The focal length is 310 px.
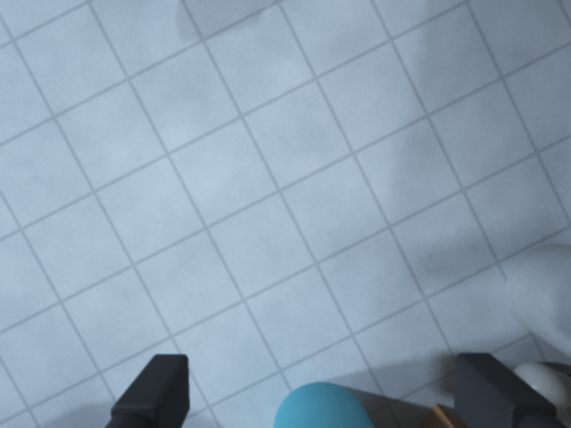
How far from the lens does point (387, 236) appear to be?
0.154 meters

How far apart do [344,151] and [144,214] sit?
10.4cm

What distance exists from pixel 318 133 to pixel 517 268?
0.386 feet

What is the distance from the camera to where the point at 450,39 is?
0.150 metres

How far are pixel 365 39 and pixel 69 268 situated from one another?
0.603ft

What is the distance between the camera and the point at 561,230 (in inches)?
6.08

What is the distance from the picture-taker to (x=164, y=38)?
14.9cm

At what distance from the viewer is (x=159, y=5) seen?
0.487 ft

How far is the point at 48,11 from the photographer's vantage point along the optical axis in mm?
148

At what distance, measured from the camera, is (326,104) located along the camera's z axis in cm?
15.1

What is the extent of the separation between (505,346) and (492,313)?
0.018 m

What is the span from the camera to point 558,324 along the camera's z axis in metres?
0.123

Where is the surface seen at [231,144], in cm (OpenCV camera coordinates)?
(-2.6, -3.4, 15.1)

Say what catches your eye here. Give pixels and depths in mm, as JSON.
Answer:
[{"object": "bulb", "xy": [547, 382], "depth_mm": 138}]

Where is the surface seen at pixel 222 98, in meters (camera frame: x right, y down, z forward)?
(-0.031, -0.056, 0.150)
